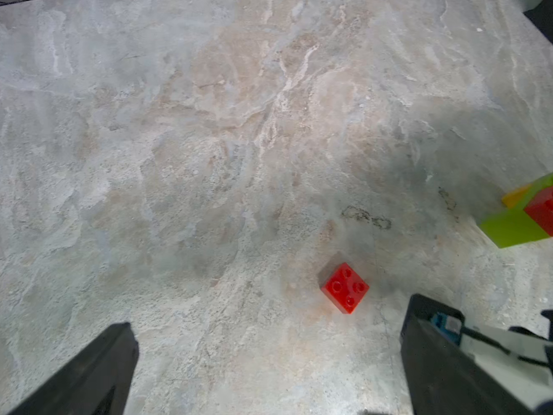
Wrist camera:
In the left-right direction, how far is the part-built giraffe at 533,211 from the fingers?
About 24.7 centimeters right.

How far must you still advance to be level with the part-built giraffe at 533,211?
It's 15.8 centimeters.

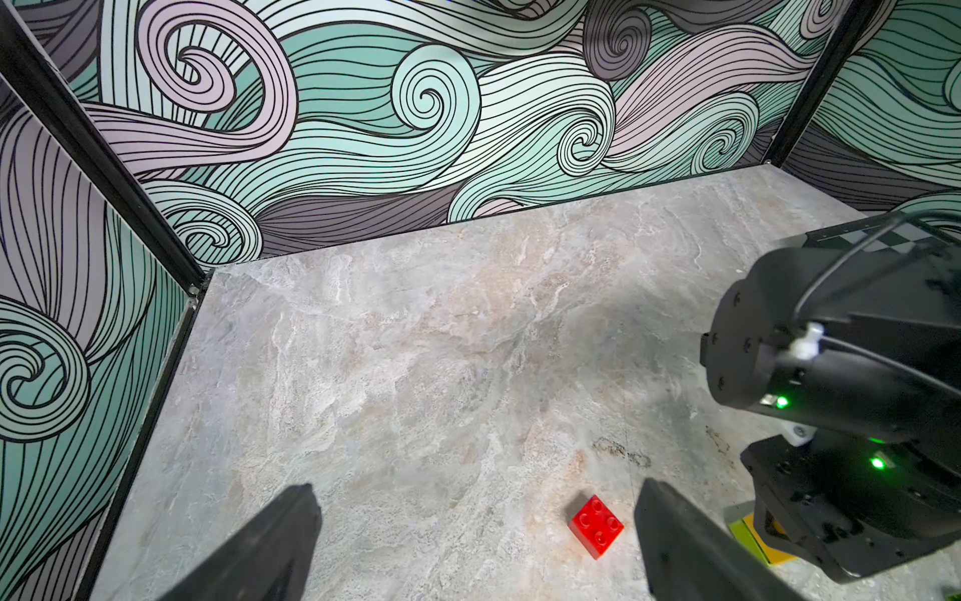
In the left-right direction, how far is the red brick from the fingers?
About 10.5 centimeters right.

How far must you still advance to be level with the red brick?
It's 11.6 centimeters.

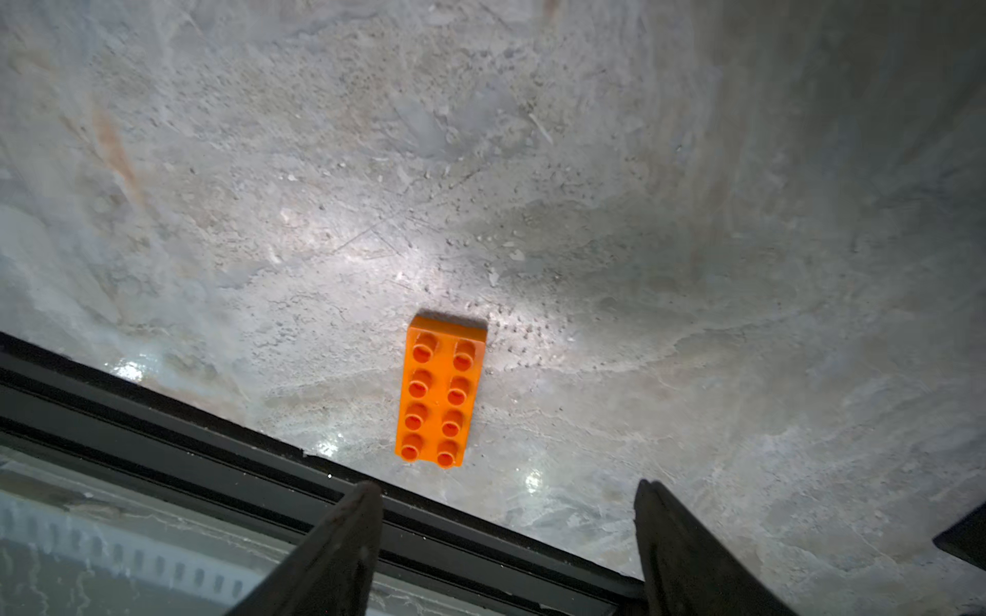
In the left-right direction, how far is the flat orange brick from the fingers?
About 2.8 centimeters left.

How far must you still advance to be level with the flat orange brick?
It's 5.4 centimeters.

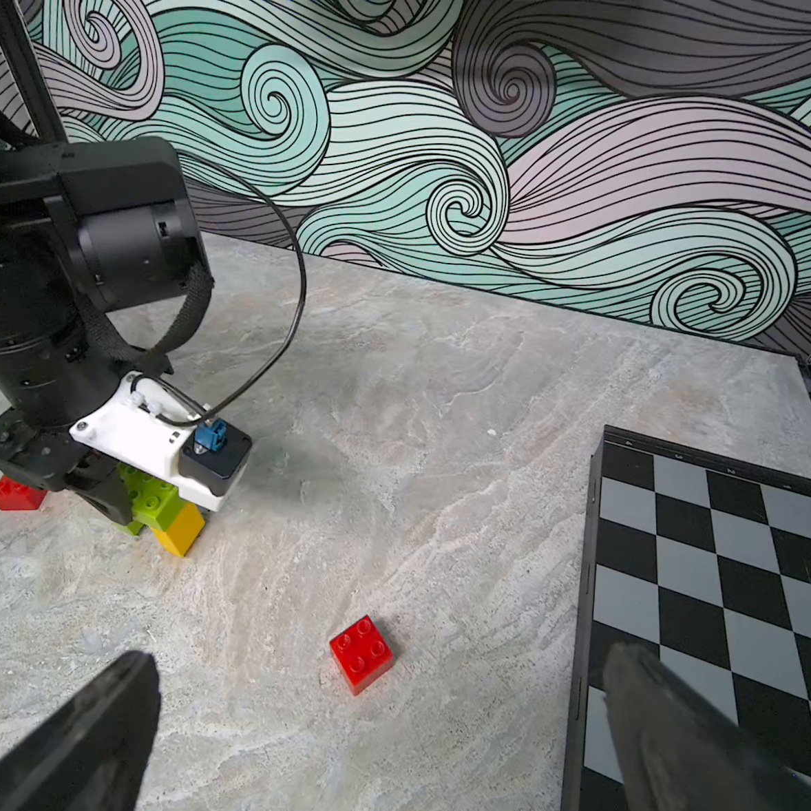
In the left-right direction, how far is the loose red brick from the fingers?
About 0.9 centimeters left.

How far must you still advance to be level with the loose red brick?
It's 14.3 centimeters.

